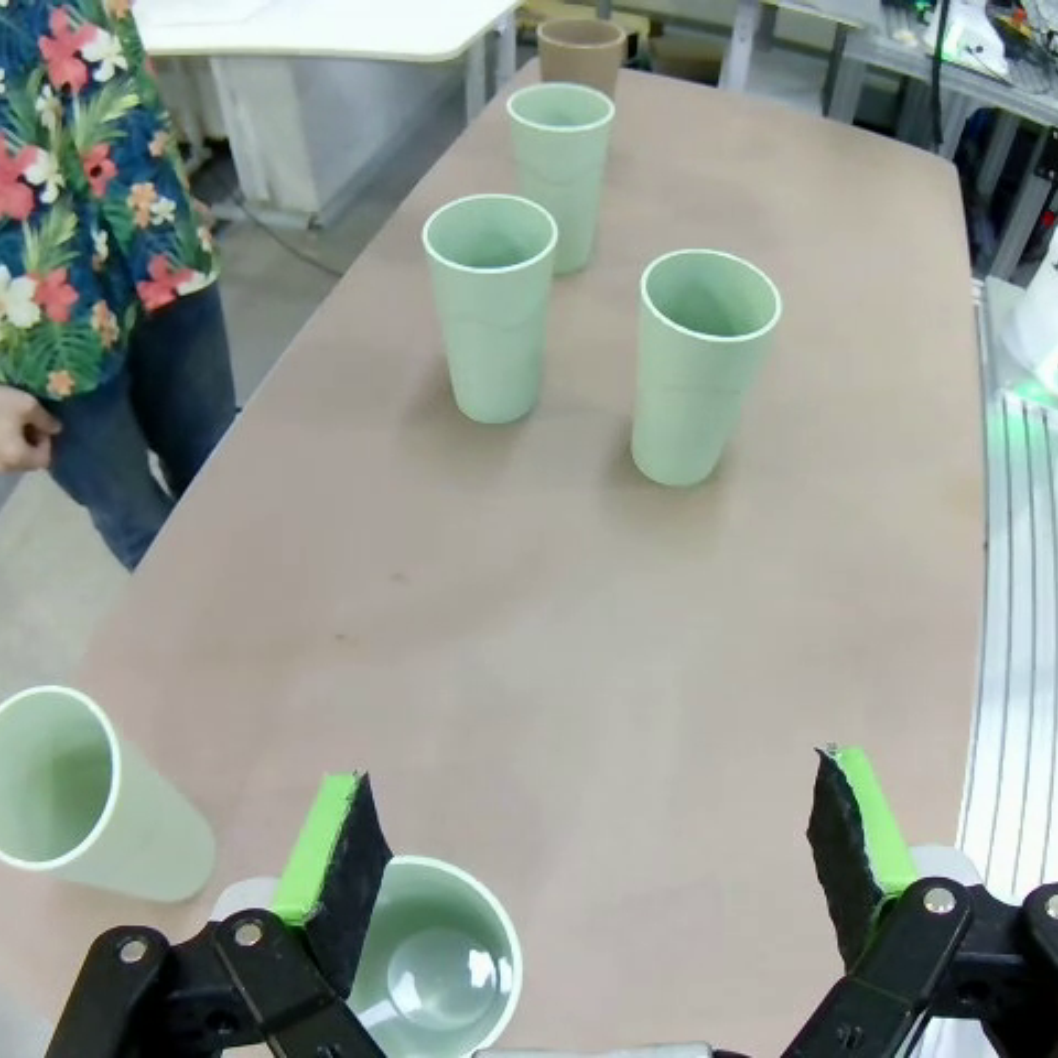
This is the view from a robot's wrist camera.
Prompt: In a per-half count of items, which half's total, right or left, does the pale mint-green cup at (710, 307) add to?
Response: right

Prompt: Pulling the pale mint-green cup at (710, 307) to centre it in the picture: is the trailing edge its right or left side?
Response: right

